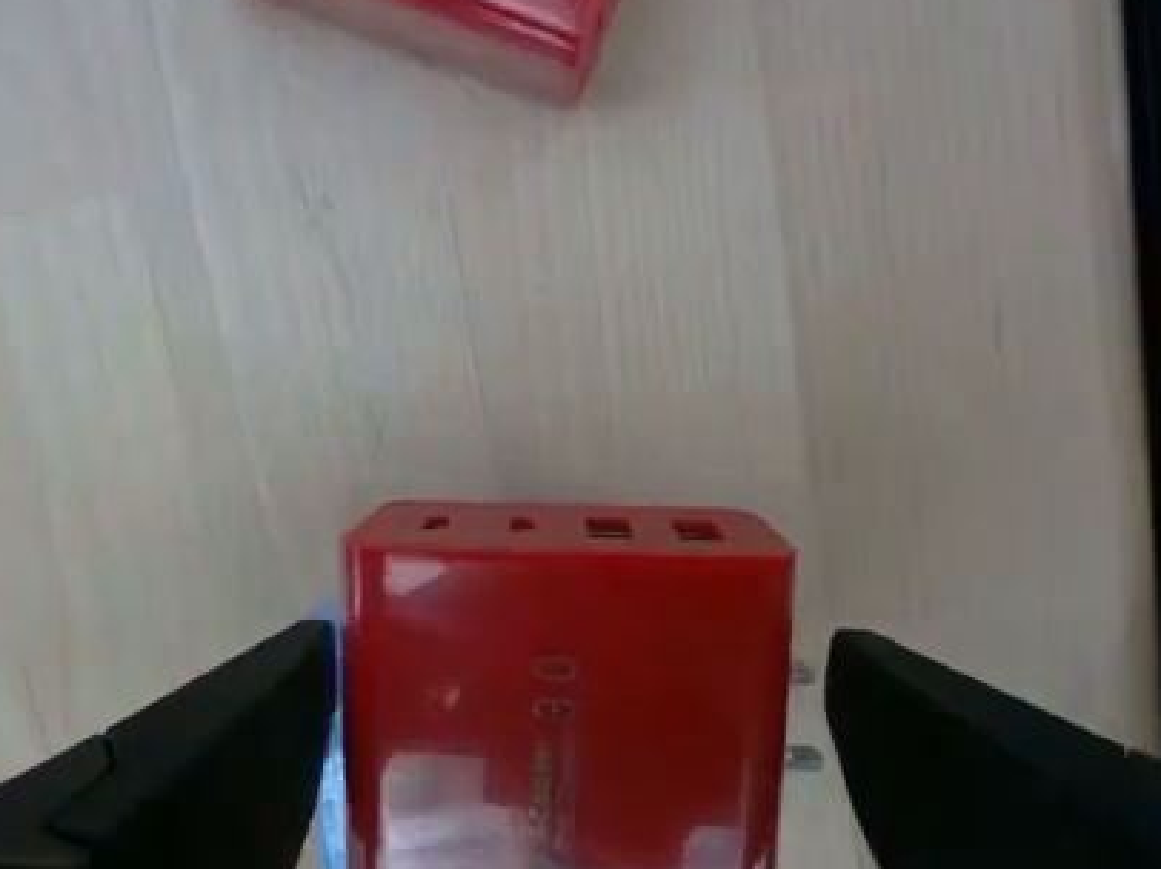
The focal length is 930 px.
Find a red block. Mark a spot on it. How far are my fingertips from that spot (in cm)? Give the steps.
Where the fingertips would meet: at (577, 665), depth ≈ 11.0 cm
Red block: at (567, 738), depth ≈ 9.3 cm
Ahead = object depth − fingertip depth = 9.3 − 11.0 = -1.7 cm
Right of the fingertips ≈ -0.3 cm
Down from the fingertips ≈ 0.4 cm
Total distance = √(ahead² + right² + down²) = √((-1.7)² + (-0.3)² + 0.4²) = 1.8 cm
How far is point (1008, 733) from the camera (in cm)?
7.6
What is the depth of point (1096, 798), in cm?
6.5
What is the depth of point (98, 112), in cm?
13.9
